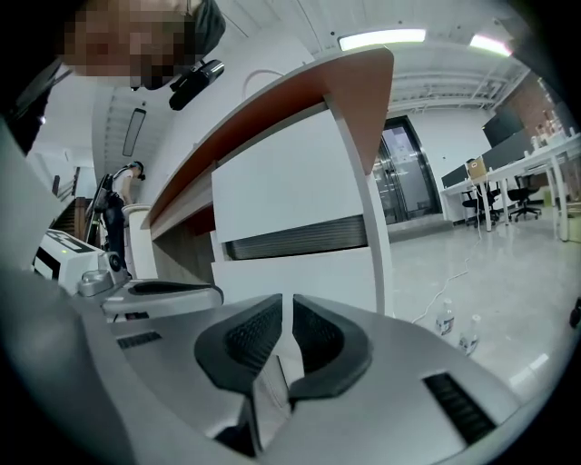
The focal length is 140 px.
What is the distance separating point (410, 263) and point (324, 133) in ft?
9.578

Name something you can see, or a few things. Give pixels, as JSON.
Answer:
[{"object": "reddish desktop", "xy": [273, 101]}]

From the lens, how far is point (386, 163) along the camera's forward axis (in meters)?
2.472

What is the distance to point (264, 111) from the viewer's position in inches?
5.53

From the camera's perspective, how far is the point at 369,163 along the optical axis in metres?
0.357

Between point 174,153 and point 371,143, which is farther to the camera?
point 174,153

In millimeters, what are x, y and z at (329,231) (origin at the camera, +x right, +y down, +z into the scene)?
(45, 1, 150)

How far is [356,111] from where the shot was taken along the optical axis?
15.2 cm

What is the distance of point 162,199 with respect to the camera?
0.303 m

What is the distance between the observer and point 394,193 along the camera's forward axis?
246.6 centimetres

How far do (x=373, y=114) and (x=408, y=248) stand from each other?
108.85 inches

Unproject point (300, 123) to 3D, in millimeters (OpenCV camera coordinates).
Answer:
(13, -122, 132)

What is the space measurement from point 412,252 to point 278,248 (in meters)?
2.863

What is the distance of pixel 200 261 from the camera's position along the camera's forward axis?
0.703m

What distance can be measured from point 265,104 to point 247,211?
0.136 m

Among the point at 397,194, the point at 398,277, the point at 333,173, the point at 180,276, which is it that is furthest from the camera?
the point at 397,194

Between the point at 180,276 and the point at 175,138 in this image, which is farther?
the point at 175,138

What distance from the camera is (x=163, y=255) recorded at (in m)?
0.529
